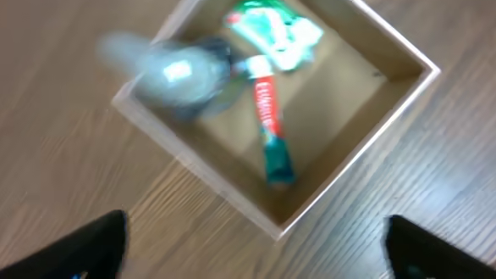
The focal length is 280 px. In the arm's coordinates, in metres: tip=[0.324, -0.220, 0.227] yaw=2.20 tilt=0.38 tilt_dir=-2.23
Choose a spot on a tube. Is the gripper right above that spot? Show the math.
Tube: at (268, 131)
Going straight down, the gripper lands at: (278, 138)
Offset right in the picture ≈ -0.012 m
Offset up in the picture ≈ 0.009 m
Picture right, in the arm's axes = (cos(yaw), sin(yaw)) = (cos(2.20), sin(2.20)) = (-0.589, 0.808)
Picture up, in the arm's axes = (-sin(yaw), cos(yaw)) = (-0.808, -0.589)
Move = offset right · picture right + offset up · picture up = -0.012 · (-0.589, 0.808) + 0.009 · (-0.808, -0.589) = (0.000, -0.015) m
Goal = tip + move = (0.324, -0.220) + (0.000, -0.015) = (0.324, -0.235) m
Distance to move = √(0.000² + (-0.015)²) = 0.015 m
Lined up (within 0.02 m)? 0.015 < 0.02, so yes
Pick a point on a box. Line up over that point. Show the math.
Box: at (360, 147)
Going straight down, the gripper lands at: (278, 138)
Offset right in the picture ≈ 0.068 m
Offset up in the picture ≈ 0.006 m, ignoring height (the point only appears below the landing spot because of the viewpoint)
Picture right, in the arm's axes = (cos(yaw), sin(yaw)) = (cos(2.20), sin(2.20)) = (-0.589, 0.808)
Picture up, in the arm's axes = (-sin(yaw), cos(yaw)) = (-0.808, -0.589)
Move = offset right · picture right + offset up · picture up = 0.068 · (-0.589, 0.808) + 0.006 · (-0.808, -0.589) = (-0.045, 0.051) m
Goal = tip + move = (0.324, -0.220) + (-0.045, 0.051) = (0.279, -0.169) m
Distance to move = √((-0.045)² + 0.051²) = 0.068 m
Lined up to begin with (within 0.02 m)? 0.068 ≥ 0.02, so no
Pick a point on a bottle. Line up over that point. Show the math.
Bottle: at (181, 75)
Going straight down, the gripper lands at: (278, 138)
Offset right in the picture ≈ -0.054 m
Offset up in the picture ≈ 0.058 m
Picture right, in the arm's axes = (cos(yaw), sin(yaw)) = (cos(2.20), sin(2.20)) = (-0.589, 0.808)
Picture up, in the arm's axes = (-sin(yaw), cos(yaw)) = (-0.808, -0.589)
Move = offset right · picture right + offset up · picture up = -0.054 · (-0.589, 0.808) + 0.058 · (-0.808, -0.589) = (-0.015, -0.078) m
Goal = tip + move = (0.324, -0.220) + (-0.015, -0.078) = (0.309, -0.298) m
Distance to move = √((-0.015)² + (-0.078)²) = 0.079 m
Lined up to begin with (within 0.02 m)? 0.079 ≥ 0.02, so no
